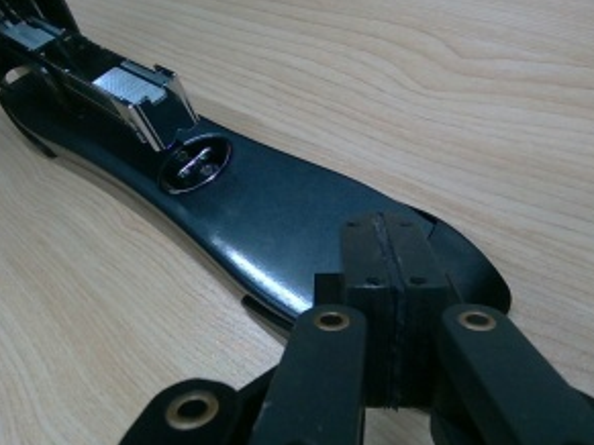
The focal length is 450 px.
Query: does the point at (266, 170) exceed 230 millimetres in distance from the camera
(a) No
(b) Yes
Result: (a)
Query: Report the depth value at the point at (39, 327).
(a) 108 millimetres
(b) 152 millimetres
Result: (b)
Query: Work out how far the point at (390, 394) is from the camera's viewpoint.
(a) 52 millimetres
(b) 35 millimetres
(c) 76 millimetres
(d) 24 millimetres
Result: (c)
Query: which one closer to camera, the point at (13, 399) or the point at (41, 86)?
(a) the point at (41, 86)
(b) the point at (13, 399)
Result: (b)
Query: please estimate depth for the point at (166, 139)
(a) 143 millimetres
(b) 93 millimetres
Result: (a)
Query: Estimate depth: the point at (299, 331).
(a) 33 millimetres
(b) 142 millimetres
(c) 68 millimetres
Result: (c)
